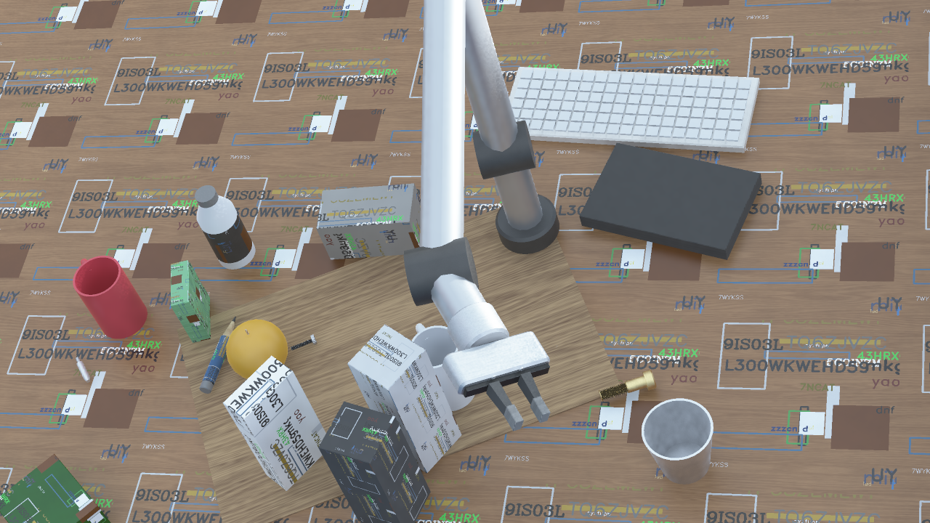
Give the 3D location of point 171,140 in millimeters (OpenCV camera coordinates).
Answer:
(-449, -185, 2767)

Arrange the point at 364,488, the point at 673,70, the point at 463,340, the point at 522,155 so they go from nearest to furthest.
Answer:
1. the point at 463,340
2. the point at 364,488
3. the point at 522,155
4. the point at 673,70

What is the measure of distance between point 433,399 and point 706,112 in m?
0.62

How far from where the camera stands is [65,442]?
246.4 cm

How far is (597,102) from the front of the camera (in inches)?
102.44

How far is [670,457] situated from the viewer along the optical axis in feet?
7.05

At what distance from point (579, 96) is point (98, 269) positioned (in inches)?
28.64

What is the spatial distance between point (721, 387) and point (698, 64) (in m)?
0.56

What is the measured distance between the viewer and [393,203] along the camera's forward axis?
2489 mm

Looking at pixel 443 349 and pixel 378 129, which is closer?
pixel 443 349

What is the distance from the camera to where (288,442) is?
89.98 inches

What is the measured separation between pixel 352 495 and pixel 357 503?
0.02 metres

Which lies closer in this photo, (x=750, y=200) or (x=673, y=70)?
(x=750, y=200)

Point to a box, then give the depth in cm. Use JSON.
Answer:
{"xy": [370, 221], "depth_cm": 248.0}

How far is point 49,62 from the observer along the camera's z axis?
2935 mm

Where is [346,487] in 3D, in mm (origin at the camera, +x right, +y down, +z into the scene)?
(-144, 275, 2205)

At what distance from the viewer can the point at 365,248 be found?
2.52 meters

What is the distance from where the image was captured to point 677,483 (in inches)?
87.35
